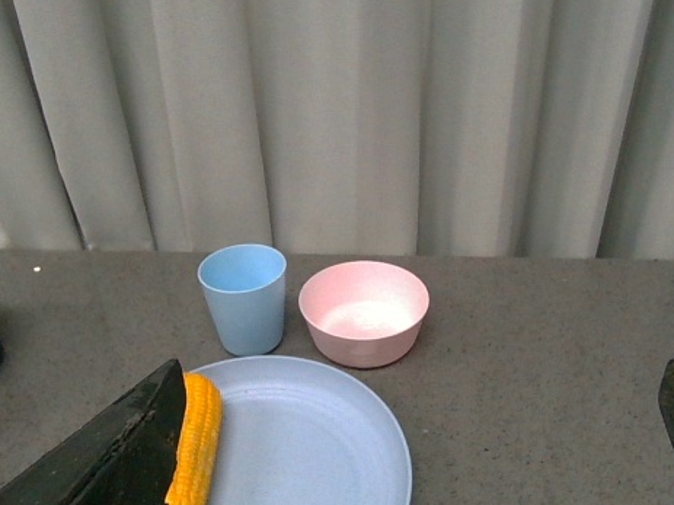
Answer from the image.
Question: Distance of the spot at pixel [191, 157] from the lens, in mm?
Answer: 628 mm.

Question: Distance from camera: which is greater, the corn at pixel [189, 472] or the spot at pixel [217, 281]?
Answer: The spot at pixel [217, 281].

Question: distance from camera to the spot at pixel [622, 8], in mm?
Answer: 532 mm.

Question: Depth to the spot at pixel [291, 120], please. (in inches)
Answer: 24 in.

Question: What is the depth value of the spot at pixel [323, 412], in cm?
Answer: 47 cm.

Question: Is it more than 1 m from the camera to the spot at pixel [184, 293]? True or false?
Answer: False.

